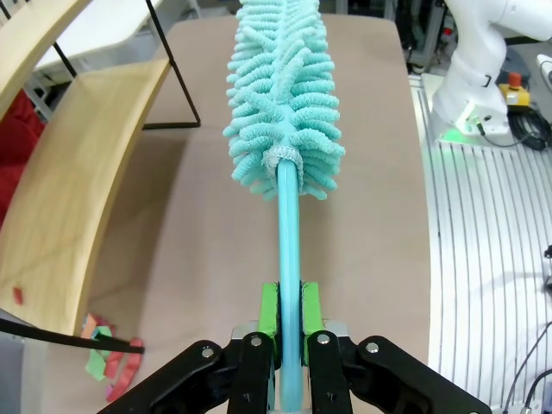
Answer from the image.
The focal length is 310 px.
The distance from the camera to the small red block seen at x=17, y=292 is 10.7 in.
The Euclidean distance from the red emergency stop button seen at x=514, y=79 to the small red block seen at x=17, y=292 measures 42.6 in.
